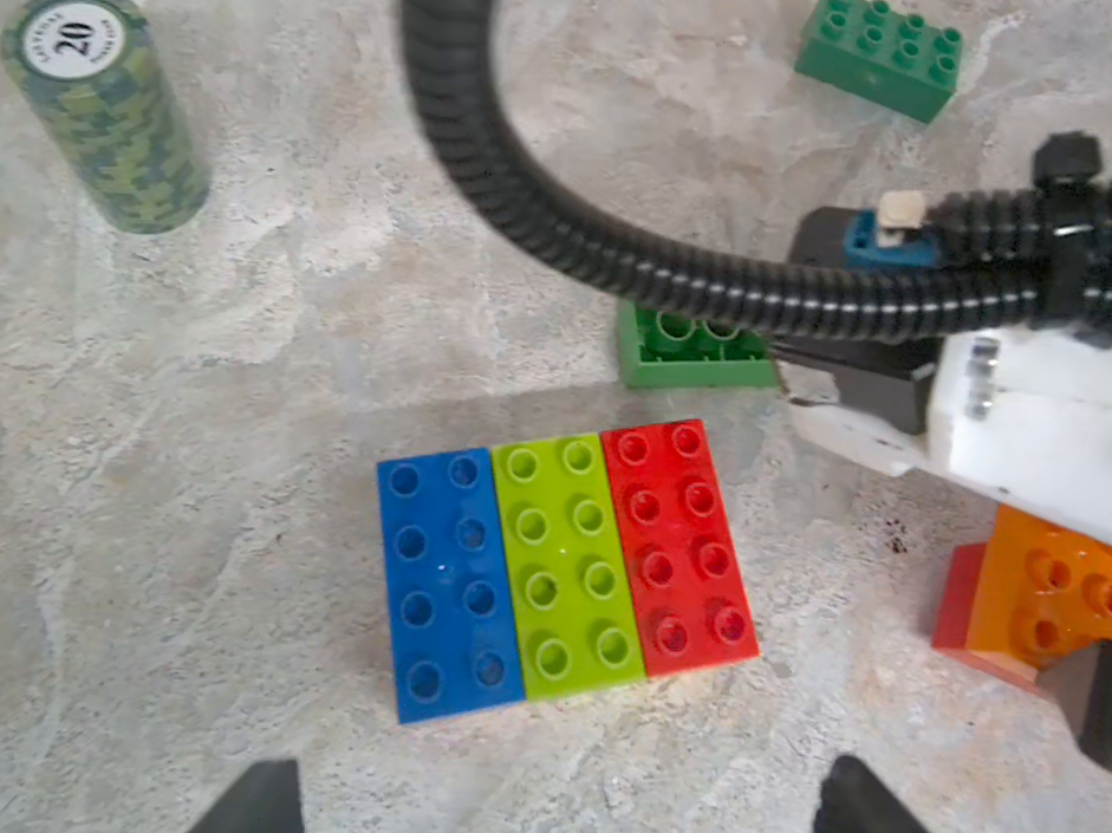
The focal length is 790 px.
To get to the green brick at (560,534), must the green patterned cylinder move right or left in the picture?
Right.
Is the green brick at (560,534) wider than a width of 2 cm?
Yes.
To place the green patterned cylinder at the blue brick at (442,570), which direction across the image would it travel, left or right?
Right.
